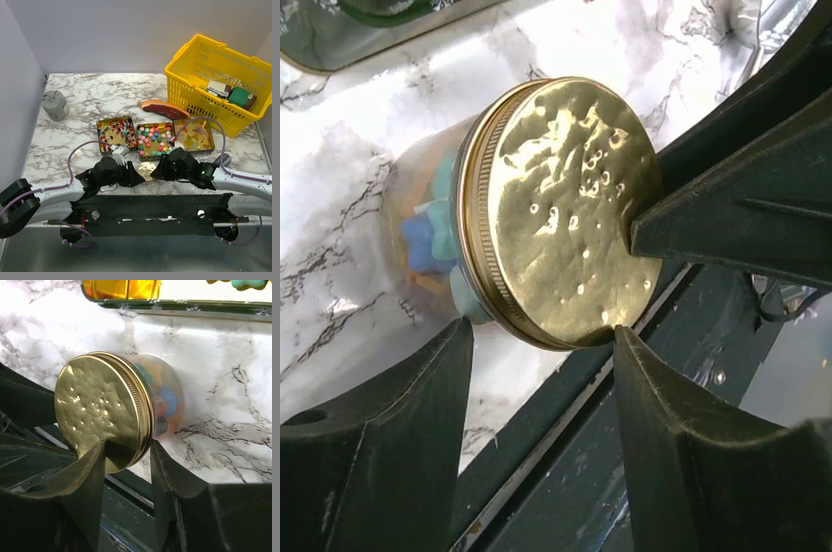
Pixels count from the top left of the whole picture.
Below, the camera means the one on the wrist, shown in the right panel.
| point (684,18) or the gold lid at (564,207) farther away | point (684,18) |
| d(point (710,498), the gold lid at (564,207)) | 91 mm |
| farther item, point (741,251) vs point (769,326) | point (769,326) |
